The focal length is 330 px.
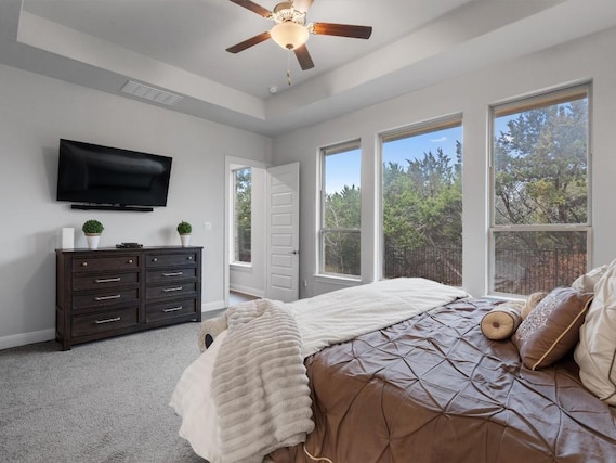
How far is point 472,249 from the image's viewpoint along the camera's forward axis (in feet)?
10.7

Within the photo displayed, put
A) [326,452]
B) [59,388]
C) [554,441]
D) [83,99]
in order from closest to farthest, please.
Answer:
[554,441] → [326,452] → [59,388] → [83,99]

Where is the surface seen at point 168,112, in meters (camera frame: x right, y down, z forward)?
(-1.81, -1.54, 4.34)

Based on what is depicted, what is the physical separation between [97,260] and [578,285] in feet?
12.4

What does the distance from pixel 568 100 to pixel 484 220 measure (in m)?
1.20

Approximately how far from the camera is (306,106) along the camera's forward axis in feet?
13.5

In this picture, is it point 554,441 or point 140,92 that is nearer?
point 554,441

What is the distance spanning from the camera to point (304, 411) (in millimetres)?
1179

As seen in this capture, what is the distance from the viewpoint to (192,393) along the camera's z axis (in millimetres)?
1418

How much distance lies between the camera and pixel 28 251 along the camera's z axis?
337 centimetres

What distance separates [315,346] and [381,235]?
113 inches

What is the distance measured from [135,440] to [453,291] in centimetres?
222

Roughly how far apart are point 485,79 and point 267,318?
3.12m

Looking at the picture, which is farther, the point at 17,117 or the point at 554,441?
the point at 17,117

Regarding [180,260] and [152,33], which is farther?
[180,260]

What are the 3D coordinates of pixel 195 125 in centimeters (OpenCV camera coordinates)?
(-155, -146, 460)

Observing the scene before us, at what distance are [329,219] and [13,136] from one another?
140 inches

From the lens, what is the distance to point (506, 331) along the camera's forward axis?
1.50 m

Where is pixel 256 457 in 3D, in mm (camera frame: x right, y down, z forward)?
(-187, 816, 1207)

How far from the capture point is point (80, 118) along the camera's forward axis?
3.69m

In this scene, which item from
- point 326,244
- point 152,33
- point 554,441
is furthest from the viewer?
point 326,244

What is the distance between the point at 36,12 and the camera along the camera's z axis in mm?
2815

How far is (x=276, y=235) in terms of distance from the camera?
17.3ft
